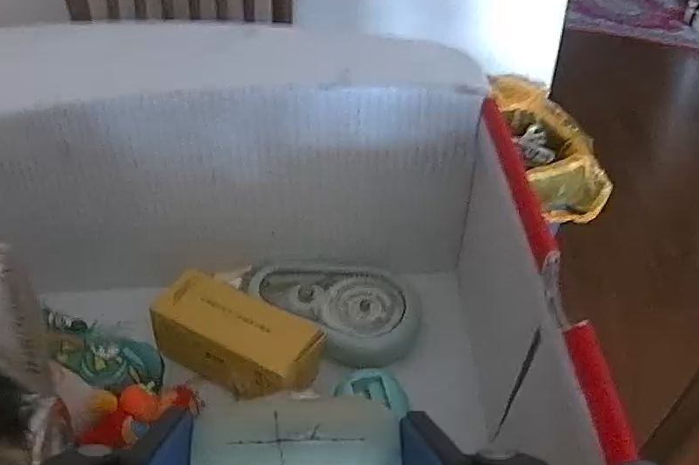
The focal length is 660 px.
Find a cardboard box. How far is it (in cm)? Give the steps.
Position in the image: (253, 348)
Opposite edges: (153, 303), (314, 378)
Size in the image = √((314 − 153)² + (378 − 303)²) = 178 px
Actual size ≈ 7.6 cm
Distance from the camera = focal length × actual size / size in the image = 660 × 7.6 / 178 = 28.2 cm
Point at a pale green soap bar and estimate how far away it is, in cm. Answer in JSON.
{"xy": [263, 447], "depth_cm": 13.5}
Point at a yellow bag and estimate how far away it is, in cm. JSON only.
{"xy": [570, 186], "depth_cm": 118.1}
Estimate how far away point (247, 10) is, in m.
1.147
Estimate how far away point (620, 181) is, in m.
1.572
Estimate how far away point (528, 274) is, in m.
0.214
